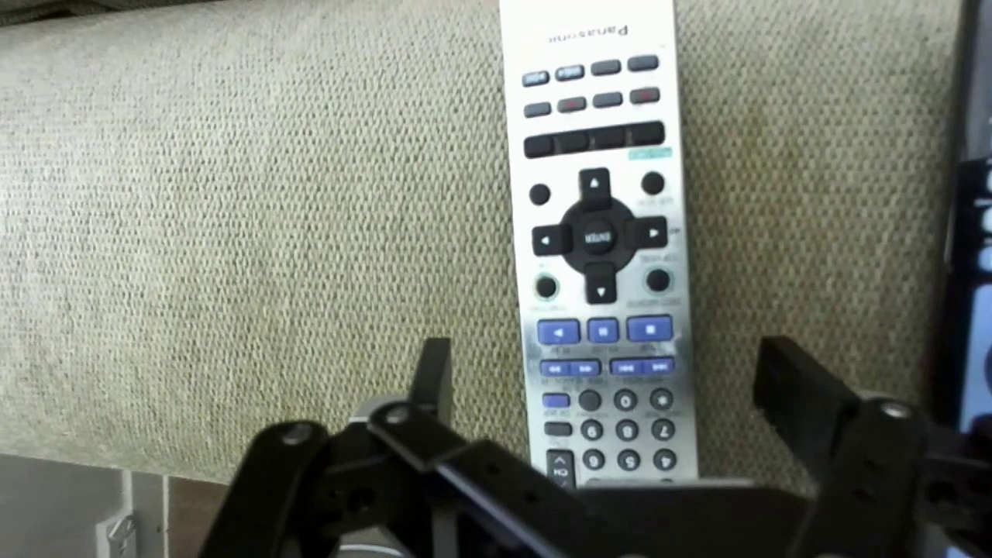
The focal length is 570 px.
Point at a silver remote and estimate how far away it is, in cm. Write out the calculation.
Pixel: (590, 68)
Opposite edges: (514, 245), (685, 235)
Apparent size = √((685 − 514)² + (245 − 235)²) = 171 px
Real size ≈ 5.2 cm
Distance = focal length × real size ÷ apparent size = 570 × 5.2 ÷ 171 = 17.3 cm
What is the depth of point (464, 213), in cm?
19.9
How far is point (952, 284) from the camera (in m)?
0.149
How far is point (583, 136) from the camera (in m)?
0.176
